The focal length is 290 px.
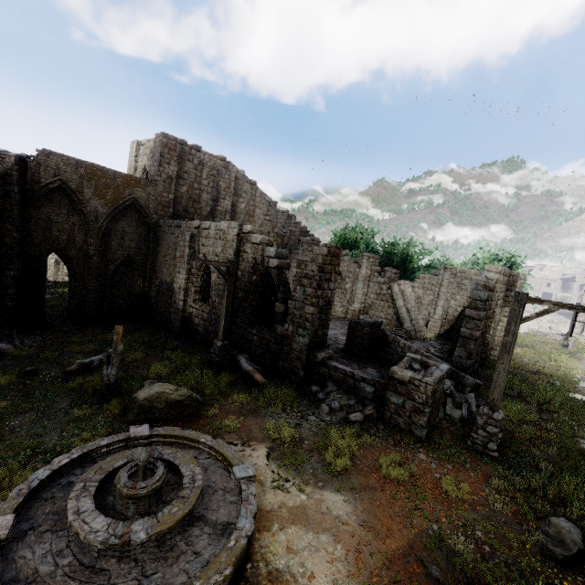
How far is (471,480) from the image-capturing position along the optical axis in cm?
737

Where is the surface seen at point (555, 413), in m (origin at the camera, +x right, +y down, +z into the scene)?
(10.91, 5.03, 12.14)

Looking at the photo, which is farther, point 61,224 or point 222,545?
point 61,224

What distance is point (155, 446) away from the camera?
6.12 m

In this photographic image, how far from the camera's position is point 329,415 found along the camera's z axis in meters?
9.46

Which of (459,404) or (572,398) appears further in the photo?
(572,398)

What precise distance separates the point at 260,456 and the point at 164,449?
7.73ft

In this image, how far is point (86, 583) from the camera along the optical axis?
3924 mm

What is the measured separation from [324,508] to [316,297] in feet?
22.6

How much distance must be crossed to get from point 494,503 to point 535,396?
8801 millimetres

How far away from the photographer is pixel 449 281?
84.3 feet

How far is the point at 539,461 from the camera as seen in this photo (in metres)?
8.52

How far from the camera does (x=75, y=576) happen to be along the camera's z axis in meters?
3.99

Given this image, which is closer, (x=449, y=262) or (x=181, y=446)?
(x=181, y=446)

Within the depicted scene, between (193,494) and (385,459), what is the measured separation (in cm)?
482

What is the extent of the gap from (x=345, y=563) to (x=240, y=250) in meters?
12.5

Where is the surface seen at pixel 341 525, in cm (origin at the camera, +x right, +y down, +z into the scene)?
(94, 446, 561)

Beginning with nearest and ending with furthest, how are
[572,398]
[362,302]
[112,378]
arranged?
[112,378], [572,398], [362,302]

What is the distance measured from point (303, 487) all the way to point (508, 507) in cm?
462

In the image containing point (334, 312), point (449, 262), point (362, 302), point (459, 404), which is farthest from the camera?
point (449, 262)

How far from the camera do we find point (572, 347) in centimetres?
2678

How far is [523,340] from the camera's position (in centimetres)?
2616

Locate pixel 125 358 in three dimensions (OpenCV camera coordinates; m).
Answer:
(-7.38, 2.93, 12.95)
